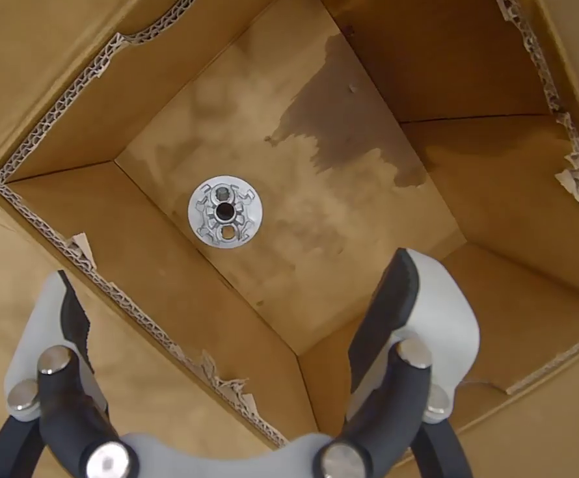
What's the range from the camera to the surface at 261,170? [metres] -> 0.289 metres
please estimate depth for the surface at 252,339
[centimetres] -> 28.3 centimetres
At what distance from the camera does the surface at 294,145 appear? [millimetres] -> 286 millimetres
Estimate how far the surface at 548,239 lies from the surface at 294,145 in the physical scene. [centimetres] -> 19.8 centimetres
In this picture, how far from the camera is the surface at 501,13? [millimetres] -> 139 millimetres
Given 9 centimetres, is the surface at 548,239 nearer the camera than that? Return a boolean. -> false
